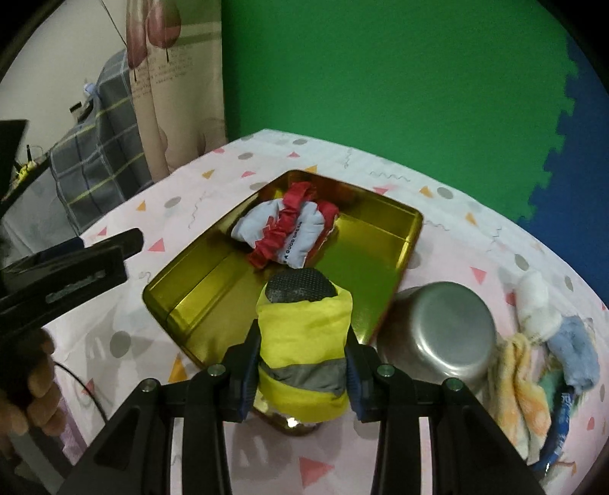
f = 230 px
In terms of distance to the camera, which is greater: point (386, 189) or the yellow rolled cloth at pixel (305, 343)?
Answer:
Point (386, 189) sits farther back.
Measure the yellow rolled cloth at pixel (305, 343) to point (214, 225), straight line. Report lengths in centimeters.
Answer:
The distance is about 17.3 centimeters.
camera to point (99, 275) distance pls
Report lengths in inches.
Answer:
About 3.4 inches from the camera.
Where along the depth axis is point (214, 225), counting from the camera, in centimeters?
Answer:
22.3 centimeters from the camera.
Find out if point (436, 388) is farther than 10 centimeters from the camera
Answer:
nope
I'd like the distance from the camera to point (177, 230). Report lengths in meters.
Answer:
I'd estimate 0.291 meters.
